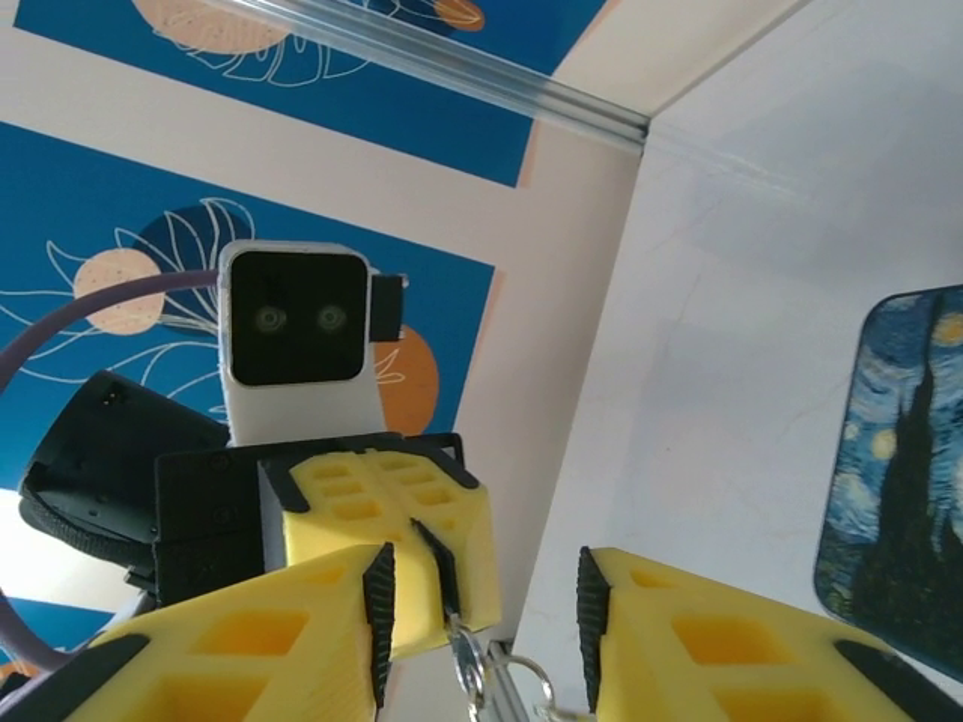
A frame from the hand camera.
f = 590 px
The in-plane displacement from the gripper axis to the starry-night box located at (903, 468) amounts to 15 cm to the right and 6 cm down.
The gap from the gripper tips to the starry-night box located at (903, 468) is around 19 cm.
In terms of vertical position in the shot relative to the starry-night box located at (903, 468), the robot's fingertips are further down.
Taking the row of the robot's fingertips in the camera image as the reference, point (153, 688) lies below it.
